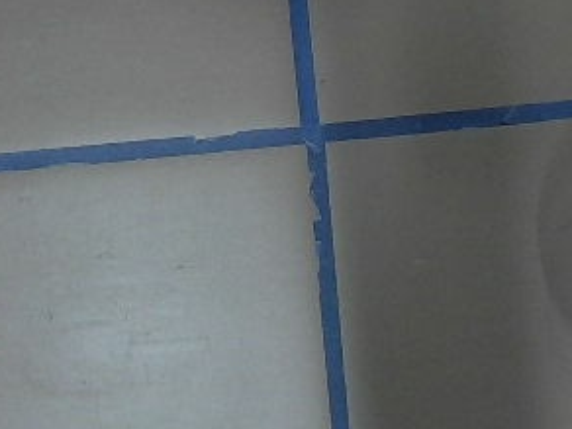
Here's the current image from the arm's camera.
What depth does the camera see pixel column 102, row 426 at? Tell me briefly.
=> Looks like 503 mm.
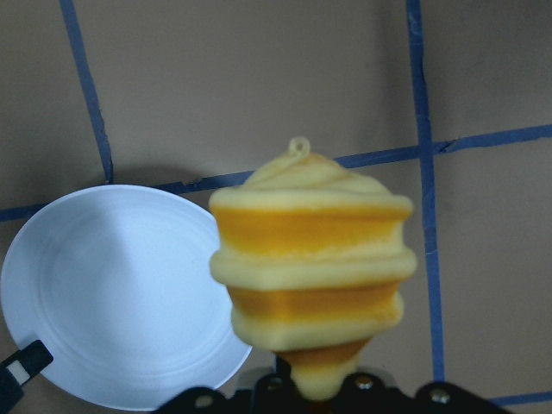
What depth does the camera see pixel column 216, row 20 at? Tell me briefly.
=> Looks like 288 mm.
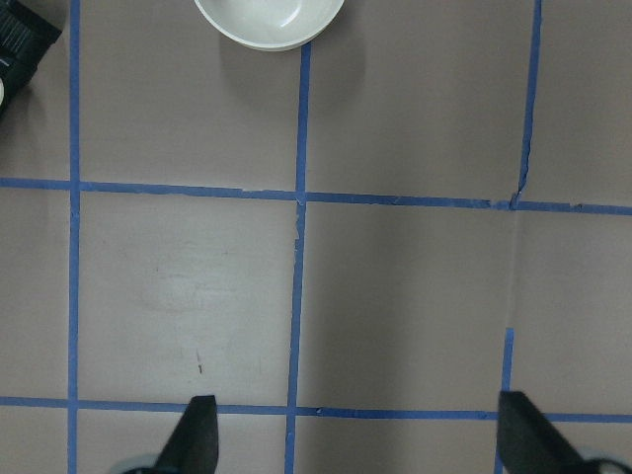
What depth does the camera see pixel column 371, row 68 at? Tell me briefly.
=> Looks like 486 mm.
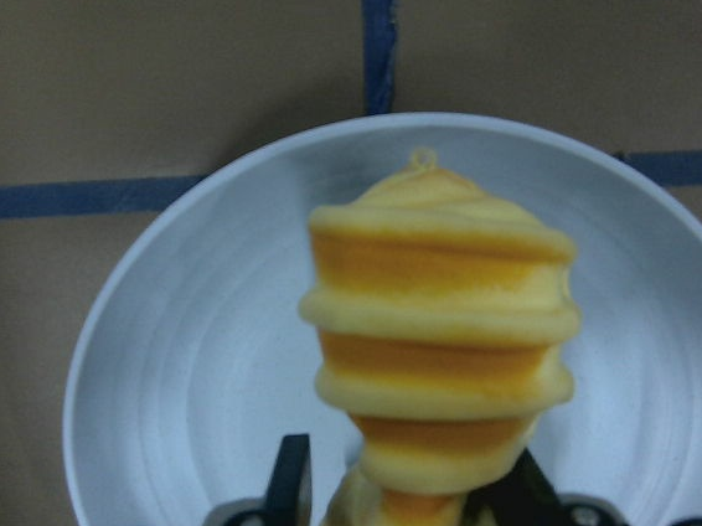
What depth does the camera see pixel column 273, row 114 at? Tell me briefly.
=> Looks like 164 mm.
